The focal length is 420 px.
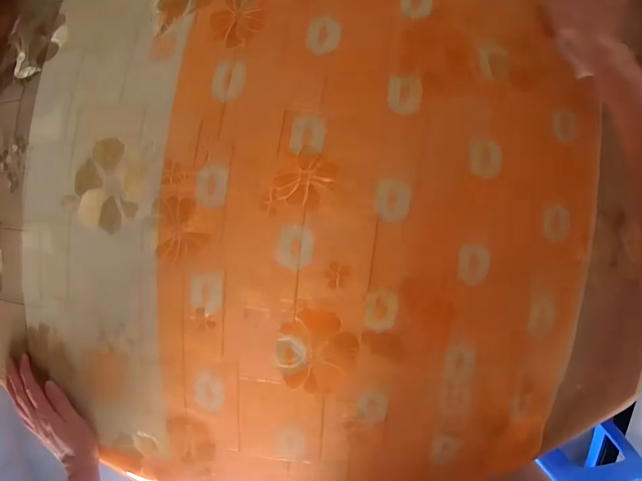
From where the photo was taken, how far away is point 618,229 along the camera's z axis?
338 mm

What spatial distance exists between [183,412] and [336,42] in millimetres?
376

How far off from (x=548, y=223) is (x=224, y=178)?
0.972ft

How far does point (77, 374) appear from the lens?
376 mm

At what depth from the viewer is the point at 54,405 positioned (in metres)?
0.37

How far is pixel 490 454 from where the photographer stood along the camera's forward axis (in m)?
0.36

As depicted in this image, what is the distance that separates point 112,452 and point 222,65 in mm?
412

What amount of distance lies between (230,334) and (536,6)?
439mm

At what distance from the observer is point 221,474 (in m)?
0.38

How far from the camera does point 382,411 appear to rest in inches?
14.38

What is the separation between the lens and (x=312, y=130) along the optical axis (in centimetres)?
35.5

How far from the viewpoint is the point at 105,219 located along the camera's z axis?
14.42 inches

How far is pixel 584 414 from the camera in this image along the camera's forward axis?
353 millimetres

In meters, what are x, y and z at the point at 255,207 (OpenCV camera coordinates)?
(-0.057, -0.028, 0.358)

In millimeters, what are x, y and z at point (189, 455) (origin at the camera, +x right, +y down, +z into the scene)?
(-147, 214, 378)

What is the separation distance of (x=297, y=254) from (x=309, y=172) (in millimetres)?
70

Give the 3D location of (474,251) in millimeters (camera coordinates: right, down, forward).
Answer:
(136, 8, 355)

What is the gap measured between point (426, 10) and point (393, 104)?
105mm
